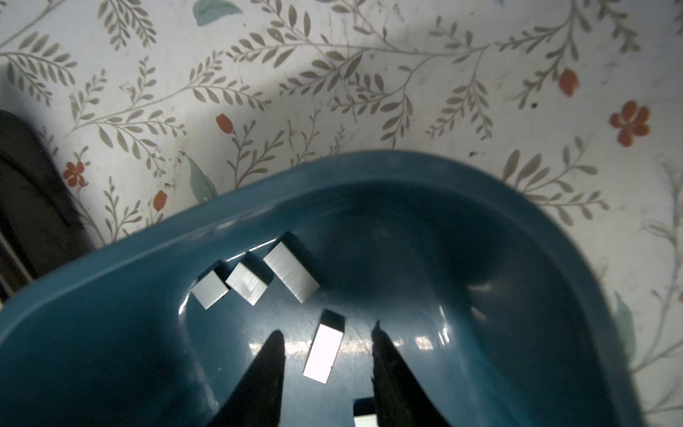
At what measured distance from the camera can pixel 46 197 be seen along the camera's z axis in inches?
4.79

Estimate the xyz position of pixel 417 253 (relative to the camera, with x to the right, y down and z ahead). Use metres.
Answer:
(0.041, 0.019, 0.110)

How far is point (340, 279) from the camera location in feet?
0.37

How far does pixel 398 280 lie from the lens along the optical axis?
0.11 meters

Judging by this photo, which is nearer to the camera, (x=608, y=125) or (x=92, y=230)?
(x=608, y=125)

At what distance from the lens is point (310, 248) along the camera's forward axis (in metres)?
0.11

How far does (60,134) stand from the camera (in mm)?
122

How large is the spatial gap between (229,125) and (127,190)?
63 millimetres

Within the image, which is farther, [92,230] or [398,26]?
[92,230]

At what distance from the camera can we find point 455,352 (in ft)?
0.37

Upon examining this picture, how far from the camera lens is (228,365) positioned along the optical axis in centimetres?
12.0

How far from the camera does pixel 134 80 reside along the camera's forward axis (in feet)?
0.38

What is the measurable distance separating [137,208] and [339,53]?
0.12 metres

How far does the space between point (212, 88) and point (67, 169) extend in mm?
88

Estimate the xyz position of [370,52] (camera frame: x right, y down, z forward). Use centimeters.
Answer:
(1.9, -6.6, 10.8)

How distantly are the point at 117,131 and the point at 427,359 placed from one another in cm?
18.6

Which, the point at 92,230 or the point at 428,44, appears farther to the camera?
the point at 92,230

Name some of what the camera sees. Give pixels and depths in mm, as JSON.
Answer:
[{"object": "staples", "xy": [322, 349], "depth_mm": 115}]
